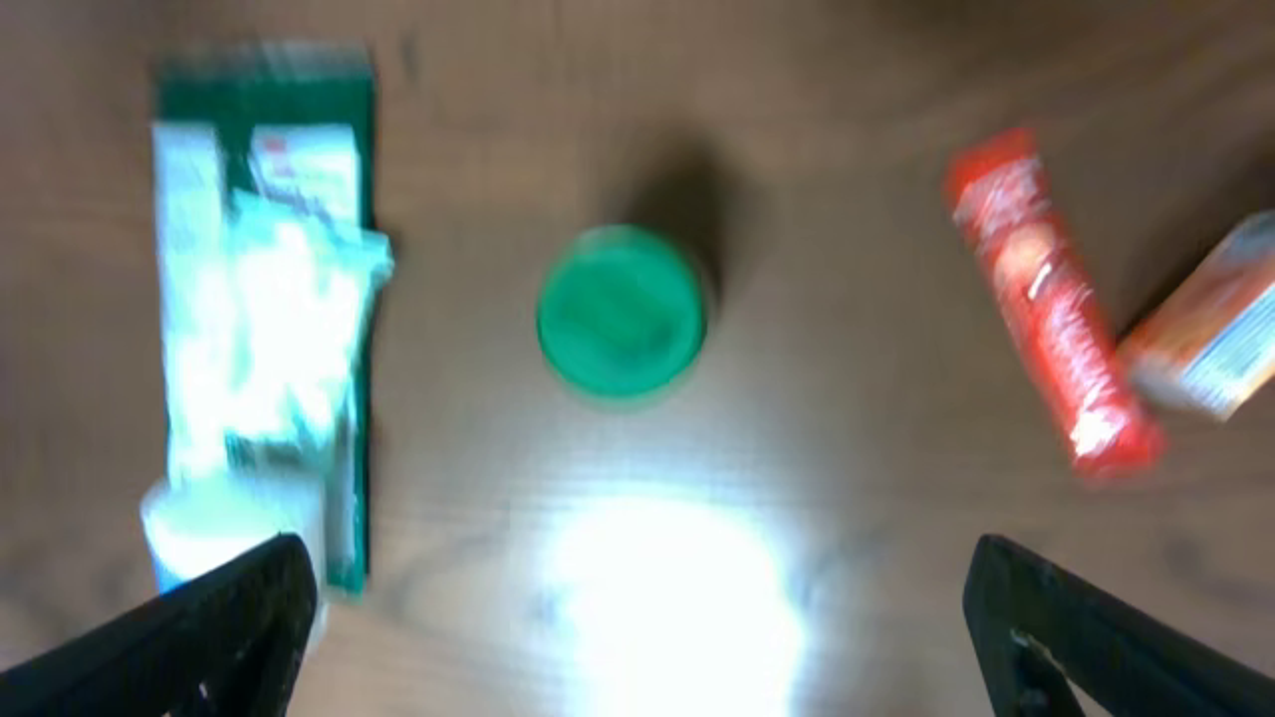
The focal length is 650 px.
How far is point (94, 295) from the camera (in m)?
0.40
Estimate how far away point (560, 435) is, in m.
0.35
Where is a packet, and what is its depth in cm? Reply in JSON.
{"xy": [999, 192], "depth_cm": 28.0}
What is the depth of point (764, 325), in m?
0.32
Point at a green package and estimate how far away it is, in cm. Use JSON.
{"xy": [263, 108], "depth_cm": 35.0}
